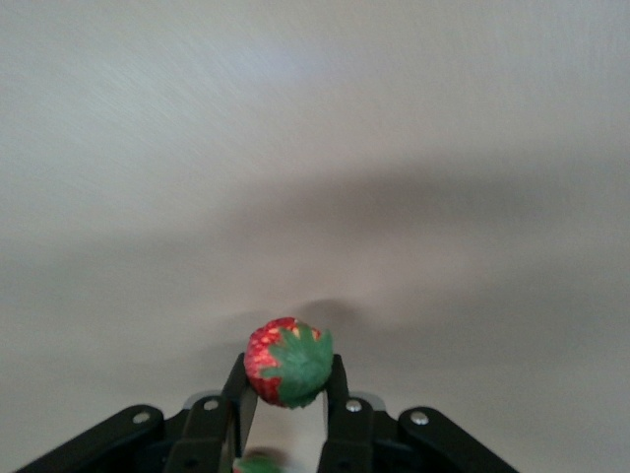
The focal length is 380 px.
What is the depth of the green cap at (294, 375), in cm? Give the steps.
Actual size ~ 2.8 cm
Endpoints: (285, 404), (310, 327)
Size in pixels = sqrt((310 - 285)**2 + (404 - 327)**2) = 81 px
Depth = focal length * actual size / size in pixels = 380 * 2.8 / 81 = 13.1 cm
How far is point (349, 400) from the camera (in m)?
0.120
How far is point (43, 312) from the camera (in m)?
0.175
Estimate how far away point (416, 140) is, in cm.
15.0
